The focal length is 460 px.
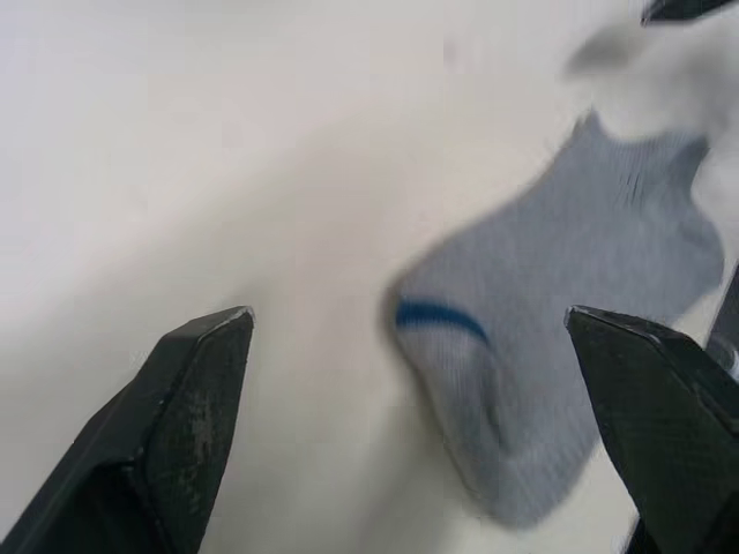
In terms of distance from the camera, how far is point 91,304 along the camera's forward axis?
0.10 metres

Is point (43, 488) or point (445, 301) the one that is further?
point (445, 301)

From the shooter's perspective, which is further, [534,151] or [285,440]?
[534,151]

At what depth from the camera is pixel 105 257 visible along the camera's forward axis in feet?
0.36

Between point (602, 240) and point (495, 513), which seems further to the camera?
point (602, 240)

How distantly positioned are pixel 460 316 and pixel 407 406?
0.03m

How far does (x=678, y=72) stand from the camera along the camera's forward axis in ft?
0.88

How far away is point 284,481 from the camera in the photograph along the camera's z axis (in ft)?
0.33

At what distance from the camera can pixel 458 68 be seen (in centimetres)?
19.2

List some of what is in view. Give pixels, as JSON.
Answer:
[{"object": "flat grey sock", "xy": [553, 347]}]

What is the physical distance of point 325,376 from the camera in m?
0.12

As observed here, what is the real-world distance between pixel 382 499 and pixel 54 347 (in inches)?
3.19

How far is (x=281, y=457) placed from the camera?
0.10 m

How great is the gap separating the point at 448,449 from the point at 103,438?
0.09 m

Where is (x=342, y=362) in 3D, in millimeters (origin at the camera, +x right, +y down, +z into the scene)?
(-7, 23, 118)

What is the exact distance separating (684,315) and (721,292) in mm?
31

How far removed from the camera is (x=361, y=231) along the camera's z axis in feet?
0.45

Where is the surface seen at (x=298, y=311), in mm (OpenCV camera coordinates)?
(-19, 9, 120)
